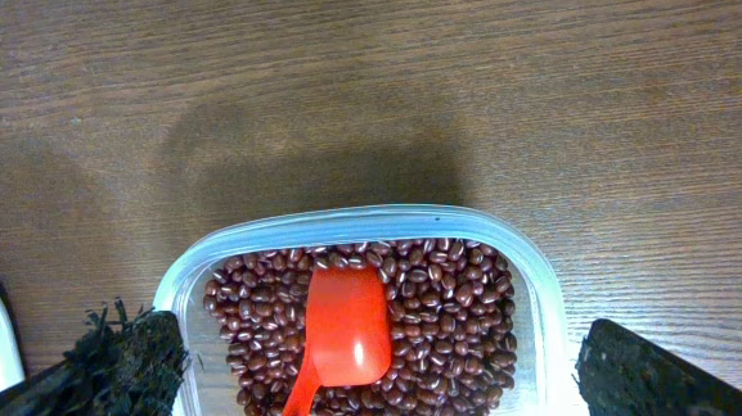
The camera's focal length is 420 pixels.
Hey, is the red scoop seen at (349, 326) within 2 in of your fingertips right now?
no
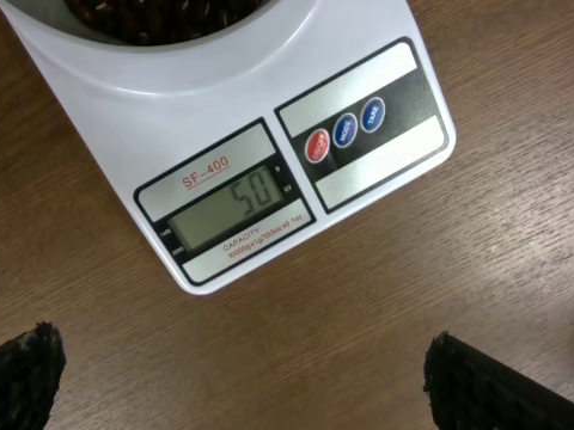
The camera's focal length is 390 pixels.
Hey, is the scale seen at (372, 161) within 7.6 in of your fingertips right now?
yes
